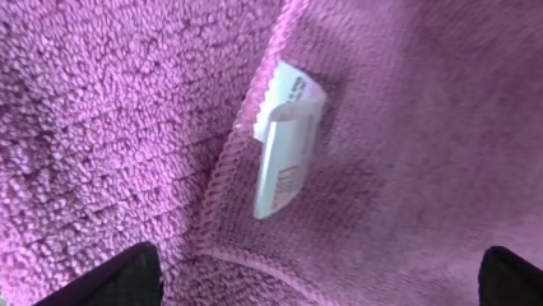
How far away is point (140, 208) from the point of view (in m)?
0.11

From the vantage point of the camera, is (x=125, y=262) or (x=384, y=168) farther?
(x=384, y=168)

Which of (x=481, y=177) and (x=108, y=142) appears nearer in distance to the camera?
(x=108, y=142)

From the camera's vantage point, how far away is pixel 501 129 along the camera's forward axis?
0.13 m

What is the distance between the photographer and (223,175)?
116mm

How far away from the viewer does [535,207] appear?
13.7cm

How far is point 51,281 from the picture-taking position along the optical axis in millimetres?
116

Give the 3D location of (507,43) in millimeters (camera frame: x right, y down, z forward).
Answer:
(75, -34, 122)

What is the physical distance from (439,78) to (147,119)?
84 mm

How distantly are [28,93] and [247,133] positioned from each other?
0.05m

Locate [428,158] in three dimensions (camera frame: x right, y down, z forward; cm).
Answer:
(5.0, 0.2, 12.6)

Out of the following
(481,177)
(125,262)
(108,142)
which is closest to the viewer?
(125,262)

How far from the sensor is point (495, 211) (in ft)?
0.44

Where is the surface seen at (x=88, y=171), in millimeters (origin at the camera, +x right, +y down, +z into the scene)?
(-46, 4, 110)

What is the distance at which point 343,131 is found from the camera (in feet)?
0.39

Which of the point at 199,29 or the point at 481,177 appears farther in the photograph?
the point at 481,177

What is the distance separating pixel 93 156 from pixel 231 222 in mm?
40

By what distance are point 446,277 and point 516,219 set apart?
0.104 feet

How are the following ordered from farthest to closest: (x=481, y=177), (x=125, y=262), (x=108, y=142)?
(x=481, y=177), (x=108, y=142), (x=125, y=262)

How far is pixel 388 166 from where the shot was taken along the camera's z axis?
0.407 feet

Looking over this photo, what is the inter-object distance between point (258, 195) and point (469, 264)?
0.08 m

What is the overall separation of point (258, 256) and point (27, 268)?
5.9 cm

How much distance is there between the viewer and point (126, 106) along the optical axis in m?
0.11
